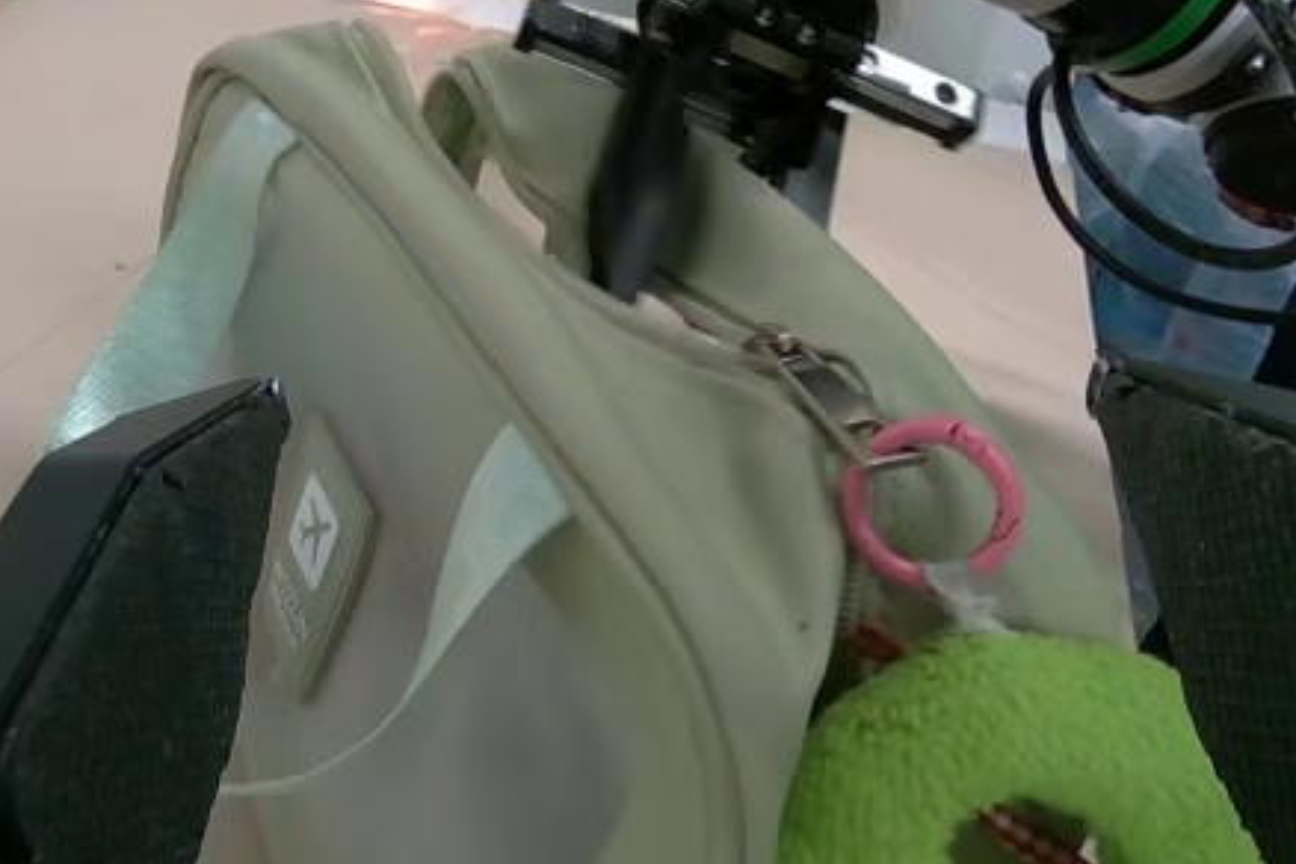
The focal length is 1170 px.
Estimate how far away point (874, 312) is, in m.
0.240
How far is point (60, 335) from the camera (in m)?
0.411
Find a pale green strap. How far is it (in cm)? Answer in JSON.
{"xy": [152, 362], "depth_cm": 23.9}
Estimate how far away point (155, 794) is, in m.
0.071
